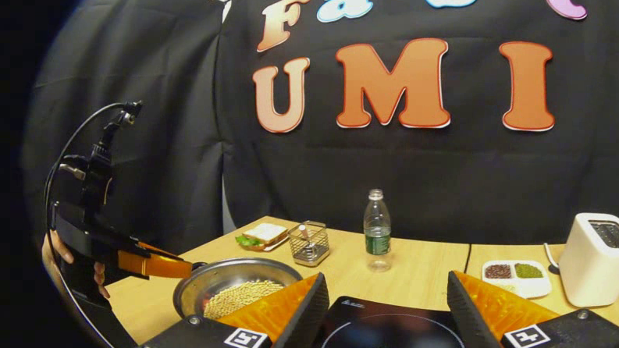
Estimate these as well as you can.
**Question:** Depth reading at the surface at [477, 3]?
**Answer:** Roughly 15.3 inches from the viewpoint.

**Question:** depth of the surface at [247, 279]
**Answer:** The depth is 19.5 inches.

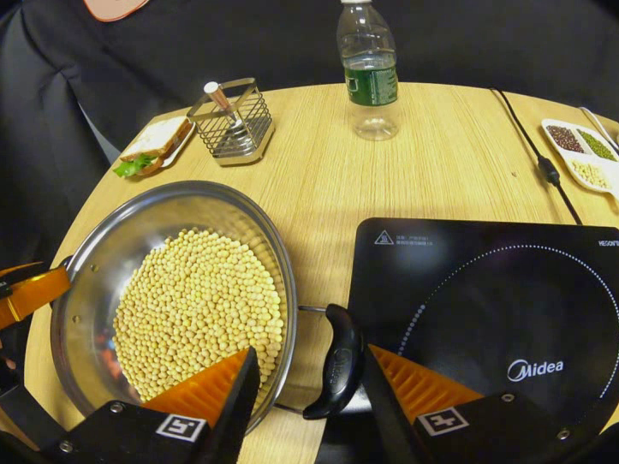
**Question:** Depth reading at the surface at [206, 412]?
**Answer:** Roughly 2.8 inches from the viewpoint.

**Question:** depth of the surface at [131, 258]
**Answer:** The depth is 9.7 inches.

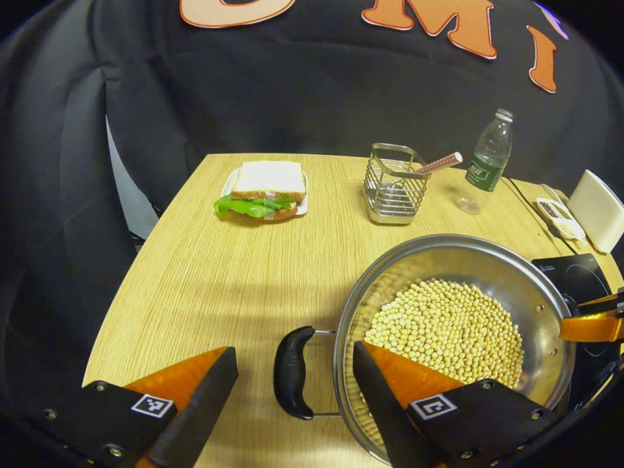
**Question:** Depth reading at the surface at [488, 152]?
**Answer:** Roughly 13.0 inches from the viewpoint.

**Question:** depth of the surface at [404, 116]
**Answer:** The depth is 19.1 inches.

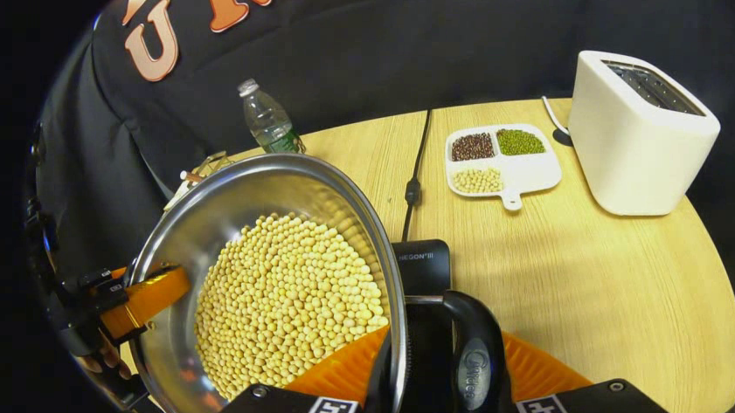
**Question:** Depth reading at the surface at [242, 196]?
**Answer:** Roughly 9.2 inches from the viewpoint.

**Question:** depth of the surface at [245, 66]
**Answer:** The depth is 17.7 inches.

